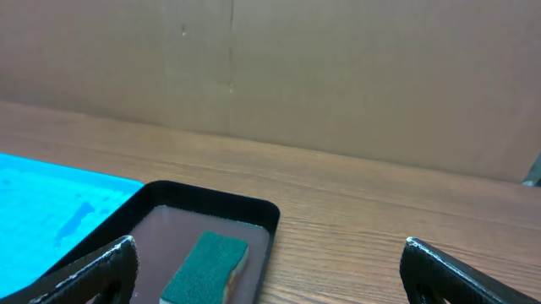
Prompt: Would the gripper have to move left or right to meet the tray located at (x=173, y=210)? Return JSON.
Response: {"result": "left"}

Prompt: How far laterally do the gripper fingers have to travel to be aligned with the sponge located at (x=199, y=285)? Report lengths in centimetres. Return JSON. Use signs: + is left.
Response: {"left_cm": 6.3}

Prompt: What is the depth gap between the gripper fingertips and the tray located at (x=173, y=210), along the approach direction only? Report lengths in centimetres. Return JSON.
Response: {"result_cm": 24.2}

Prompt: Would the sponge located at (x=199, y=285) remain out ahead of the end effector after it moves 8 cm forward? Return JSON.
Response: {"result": true}

